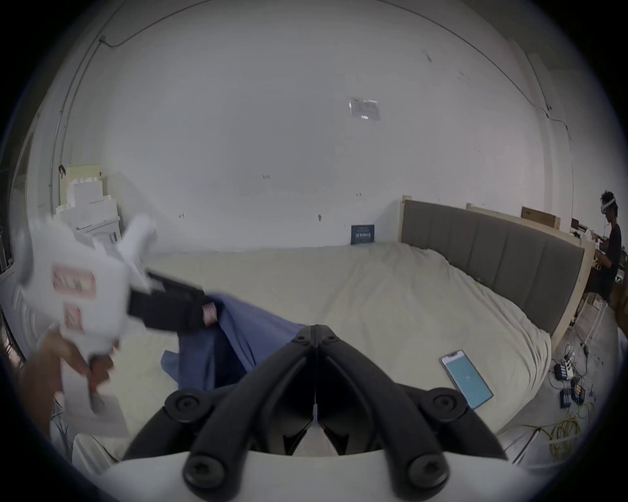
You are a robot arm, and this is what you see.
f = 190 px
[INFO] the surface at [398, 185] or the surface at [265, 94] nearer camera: the surface at [265, 94]
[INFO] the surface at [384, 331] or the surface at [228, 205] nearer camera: the surface at [384, 331]
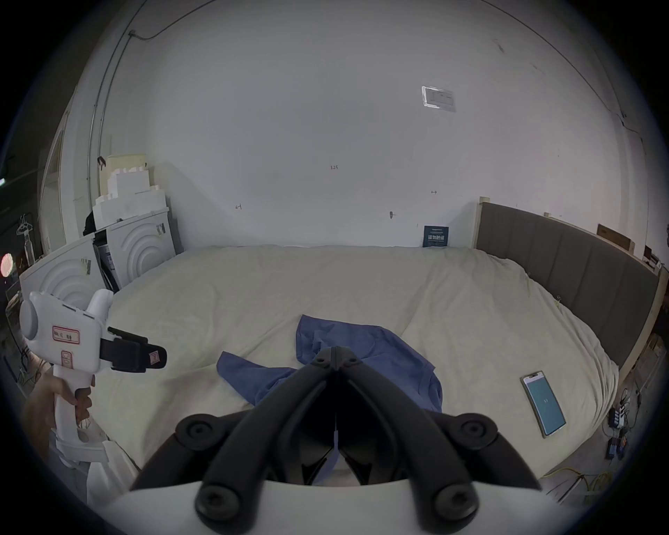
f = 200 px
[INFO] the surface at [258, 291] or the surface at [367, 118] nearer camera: the surface at [258, 291]
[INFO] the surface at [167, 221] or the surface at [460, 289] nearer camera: the surface at [460, 289]
